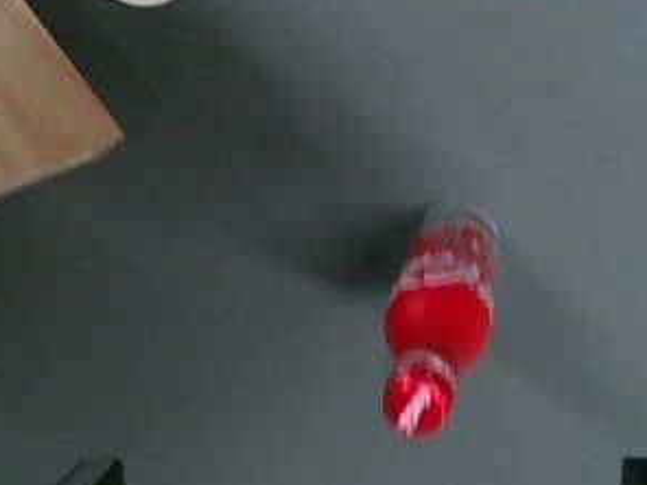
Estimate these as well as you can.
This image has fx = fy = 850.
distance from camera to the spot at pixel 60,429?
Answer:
63.2 centimeters
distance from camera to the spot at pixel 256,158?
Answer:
52.3 centimeters
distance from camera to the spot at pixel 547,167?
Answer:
48.1 centimeters
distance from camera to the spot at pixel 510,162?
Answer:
48.5 centimeters
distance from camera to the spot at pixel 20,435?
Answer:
64.3 centimeters
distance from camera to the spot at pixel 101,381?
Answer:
60.9 centimeters
